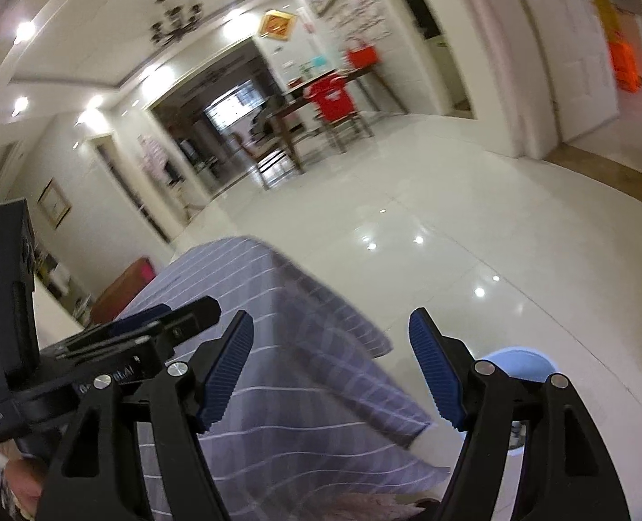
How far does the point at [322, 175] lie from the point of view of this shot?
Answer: 2544 millimeters
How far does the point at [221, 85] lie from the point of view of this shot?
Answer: 4069 millimeters
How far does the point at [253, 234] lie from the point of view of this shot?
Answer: 2353 millimeters
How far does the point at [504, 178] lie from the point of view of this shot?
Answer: 1228 millimeters
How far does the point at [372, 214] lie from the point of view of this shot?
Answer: 1638 millimeters
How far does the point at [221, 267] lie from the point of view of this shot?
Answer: 420 millimeters
